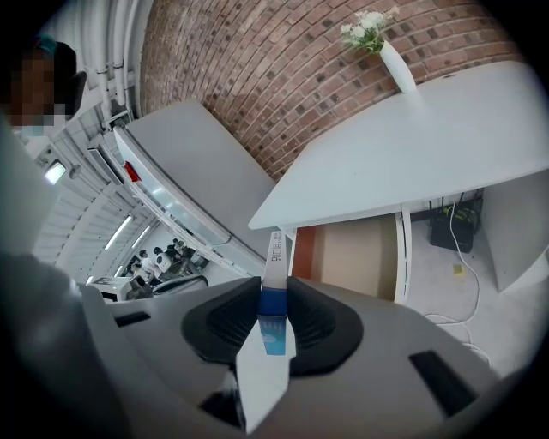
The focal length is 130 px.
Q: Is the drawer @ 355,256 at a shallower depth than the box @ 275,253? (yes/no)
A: no
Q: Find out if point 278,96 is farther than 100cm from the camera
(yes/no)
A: no
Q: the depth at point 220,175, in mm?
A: The camera is 664mm from point 220,175.
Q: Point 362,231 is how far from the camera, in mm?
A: Roughly 339mm from the viewpoint.
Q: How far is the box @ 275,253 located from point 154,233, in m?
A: About 6.507m.
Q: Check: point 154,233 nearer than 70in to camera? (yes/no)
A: no
